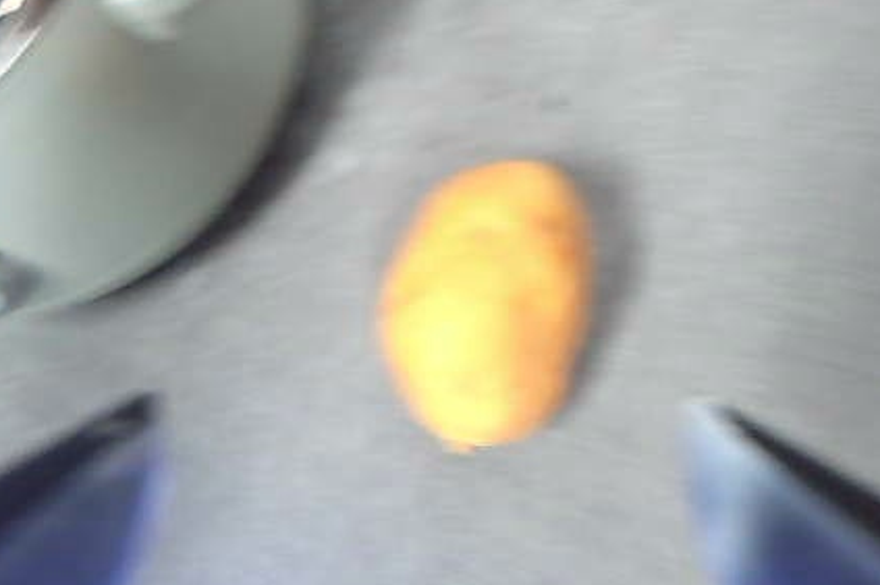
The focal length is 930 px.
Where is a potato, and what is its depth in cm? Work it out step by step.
Location: (488, 279)
Opposite edges: (485, 166), (485, 444)
Size in the image = 444 - 166 = 278 px
True size ≈ 9.0 cm
Depth = focal length × true size / size in the image = 930 × 9.0 / 278 = 30.1 cm
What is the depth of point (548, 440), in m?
0.321
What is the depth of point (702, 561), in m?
0.102
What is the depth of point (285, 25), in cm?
35.9
